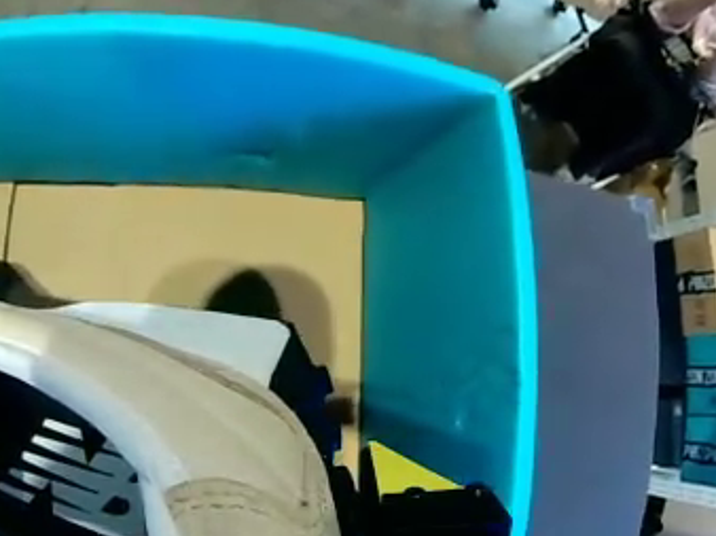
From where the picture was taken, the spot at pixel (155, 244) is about 22 cm away.
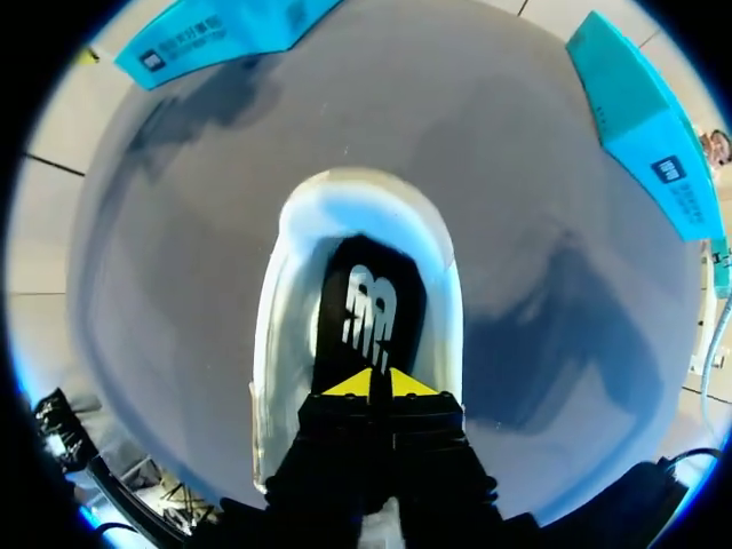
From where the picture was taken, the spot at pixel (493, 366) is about 17 cm away.
